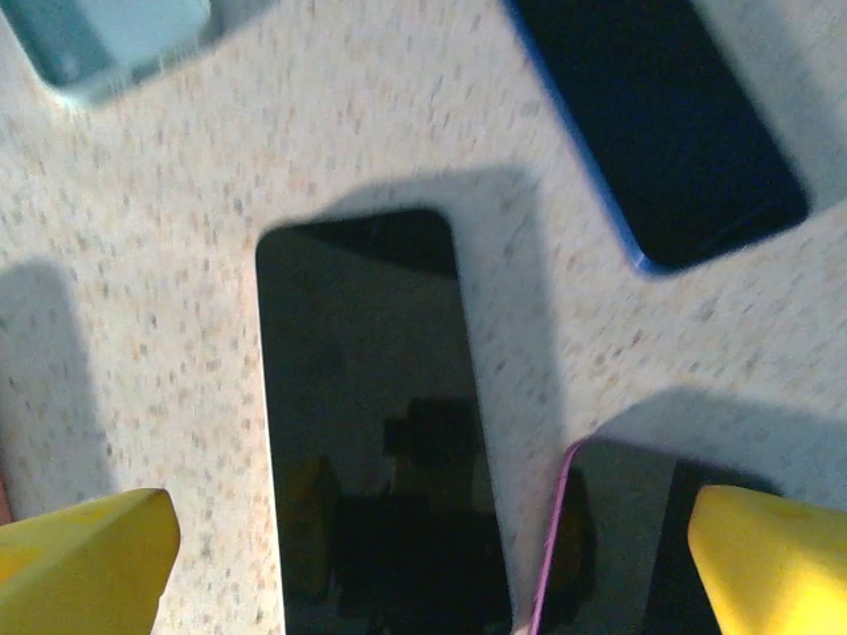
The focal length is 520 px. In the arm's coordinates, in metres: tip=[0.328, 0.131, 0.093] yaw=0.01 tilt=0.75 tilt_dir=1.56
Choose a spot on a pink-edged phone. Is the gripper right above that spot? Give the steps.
Pink-edged phone: pixel (609, 543)
Going straight down, the gripper lands at: (428, 497)
Gap right in the image ≈ 0.056 m
Gap up in the image ≈ -0.015 m
Image right, in the arm's axes = (cos(yaw), sin(yaw)) = (cos(0.01), sin(0.01)) = (1.000, 0.010)
Image up, in the arm's axes = (-sin(yaw), cos(yaw)) = (-0.010, 1.000)
Move = gap right × image right + gap up × image up = 0.056 × (1.000, 0.010) + (-0.015) × (-0.010, 1.000) = (0.056, -0.014) m
Target = tip + move = (0.328, 0.131) + (0.056, -0.014) = (0.384, 0.117) m
Length of the move = √(0.056² + (-0.014)²) = 0.058 m
Lined up (within 0.02 m)? 0.058 ≥ 0.02, so no
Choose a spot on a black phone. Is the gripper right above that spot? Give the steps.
Black phone: pixel (377, 423)
Going straight down, the gripper lands at: (428, 497)
Gap right in the image ≈ -0.017 m
Gap up in the image ≈ 0.023 m
Image right, in the arm's axes = (cos(yaw), sin(yaw)) = (cos(0.01), sin(0.01)) = (1.000, 0.010)
Image up, in the arm's axes = (-sin(yaw), cos(yaw)) = (-0.010, 1.000)
Move = gap right × image right + gap up × image up = -0.017 × (1.000, 0.010) + 0.023 × (-0.010, 1.000) = (-0.017, 0.023) m
Target = tip + move = (0.328, 0.131) + (-0.017, 0.023) = (0.311, 0.154) m
Length of the move = √((-0.017)² + 0.023²) = 0.029 m
Lined up (within 0.02 m)? 0.029 ≥ 0.02, so no
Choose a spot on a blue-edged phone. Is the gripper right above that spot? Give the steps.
Blue-edged phone: pixel (662, 125)
Going straight down, the gripper lands at: (428, 497)
Gap right in the image ≈ 0.090 m
Gap up in the image ≈ 0.132 m
Image right, in the arm's axes = (cos(yaw), sin(yaw)) = (cos(0.01), sin(0.01)) = (1.000, 0.010)
Image up, in the arm's axes = (-sin(yaw), cos(yaw)) = (-0.010, 1.000)
Move = gap right × image right + gap up × image up = 0.090 × (1.000, 0.010) + 0.132 × (-0.010, 1.000) = (0.089, 0.133) m
Target = tip + move = (0.328, 0.131) + (0.089, 0.133) = (0.417, 0.264) m
Length of the move = √(0.089² + 0.133²) = 0.160 m
Lined up (within 0.02 m)? 0.160 ≥ 0.02, so no
